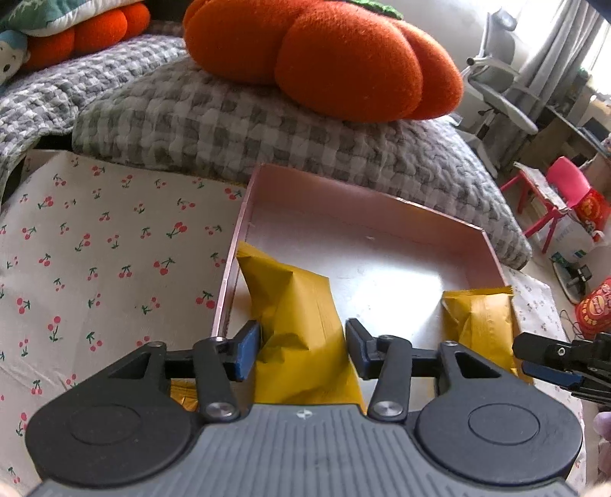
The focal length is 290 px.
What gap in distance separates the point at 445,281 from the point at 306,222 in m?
0.16

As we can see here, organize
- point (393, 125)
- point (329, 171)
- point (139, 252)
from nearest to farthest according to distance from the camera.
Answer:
1. point (139, 252)
2. point (329, 171)
3. point (393, 125)

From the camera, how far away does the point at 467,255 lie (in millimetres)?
286

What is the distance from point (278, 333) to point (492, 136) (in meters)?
2.12

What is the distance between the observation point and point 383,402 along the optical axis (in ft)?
0.20

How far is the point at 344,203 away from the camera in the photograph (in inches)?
10.02

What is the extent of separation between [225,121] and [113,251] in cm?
15.6

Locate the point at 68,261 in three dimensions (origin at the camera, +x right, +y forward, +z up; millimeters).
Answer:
(-189, 171, -1)

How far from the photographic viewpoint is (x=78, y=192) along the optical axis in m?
0.21

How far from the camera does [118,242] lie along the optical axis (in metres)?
0.20

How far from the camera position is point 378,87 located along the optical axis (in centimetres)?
20.9

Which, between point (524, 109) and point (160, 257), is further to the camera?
point (524, 109)

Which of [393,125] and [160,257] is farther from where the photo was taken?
[393,125]

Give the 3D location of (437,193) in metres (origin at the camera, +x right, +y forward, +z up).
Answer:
(0.152, 0.289, 0.075)

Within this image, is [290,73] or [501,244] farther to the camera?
[501,244]

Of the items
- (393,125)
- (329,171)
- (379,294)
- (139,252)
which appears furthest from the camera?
(393,125)

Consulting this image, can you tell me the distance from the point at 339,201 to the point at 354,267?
2.42 inches

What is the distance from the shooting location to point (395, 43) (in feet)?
0.63

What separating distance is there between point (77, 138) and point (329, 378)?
0.34 m

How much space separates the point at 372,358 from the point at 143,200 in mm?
232

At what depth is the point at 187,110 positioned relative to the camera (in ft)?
0.75

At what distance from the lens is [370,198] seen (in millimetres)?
251

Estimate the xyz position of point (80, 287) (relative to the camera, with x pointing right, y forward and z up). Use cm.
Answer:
(-16.7, 16.4, -2.0)
